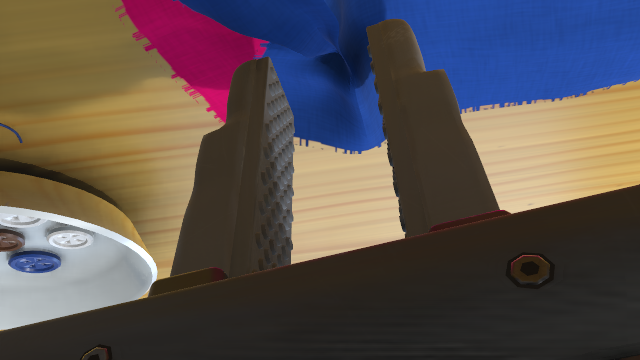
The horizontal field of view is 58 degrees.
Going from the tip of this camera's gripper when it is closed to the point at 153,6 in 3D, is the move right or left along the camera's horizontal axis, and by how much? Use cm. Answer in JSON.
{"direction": "left", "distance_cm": 4.1}

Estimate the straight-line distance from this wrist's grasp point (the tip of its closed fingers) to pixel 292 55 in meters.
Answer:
0.011

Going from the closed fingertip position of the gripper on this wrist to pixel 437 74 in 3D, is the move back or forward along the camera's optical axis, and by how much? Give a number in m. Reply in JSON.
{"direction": "back", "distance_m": 0.036}

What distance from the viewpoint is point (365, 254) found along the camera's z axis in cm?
6.7

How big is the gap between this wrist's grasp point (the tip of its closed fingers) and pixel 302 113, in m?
0.025

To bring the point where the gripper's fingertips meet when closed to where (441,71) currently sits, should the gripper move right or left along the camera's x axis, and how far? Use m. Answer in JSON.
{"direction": "right", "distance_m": 0.022}

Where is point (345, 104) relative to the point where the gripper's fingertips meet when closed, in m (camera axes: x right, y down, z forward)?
(0.005, 0.007, 0.011)

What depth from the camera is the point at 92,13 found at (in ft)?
0.448

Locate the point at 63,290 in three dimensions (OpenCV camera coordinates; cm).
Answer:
(-11.5, 5.0, 25.8)

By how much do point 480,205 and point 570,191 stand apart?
0.202 meters

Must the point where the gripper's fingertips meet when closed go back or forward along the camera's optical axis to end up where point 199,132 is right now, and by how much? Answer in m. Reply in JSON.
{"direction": "forward", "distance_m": 0.034}

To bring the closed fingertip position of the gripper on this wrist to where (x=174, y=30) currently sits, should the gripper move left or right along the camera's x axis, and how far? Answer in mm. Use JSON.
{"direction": "left", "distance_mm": 38}

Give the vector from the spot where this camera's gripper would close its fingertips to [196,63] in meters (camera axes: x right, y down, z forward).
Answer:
(-0.035, -0.004, 0.005)

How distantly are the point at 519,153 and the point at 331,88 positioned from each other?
10.1 centimetres

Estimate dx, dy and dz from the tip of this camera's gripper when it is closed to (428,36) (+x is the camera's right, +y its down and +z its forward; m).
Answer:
(0.027, -0.011, 0.005)

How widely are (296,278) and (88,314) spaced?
28mm

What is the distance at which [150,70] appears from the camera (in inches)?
6.16

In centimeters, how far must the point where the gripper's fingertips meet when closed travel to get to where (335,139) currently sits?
3.0

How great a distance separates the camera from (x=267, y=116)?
0.419 ft

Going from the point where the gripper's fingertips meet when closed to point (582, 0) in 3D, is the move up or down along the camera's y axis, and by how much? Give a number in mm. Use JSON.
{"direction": "up", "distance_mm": 19}
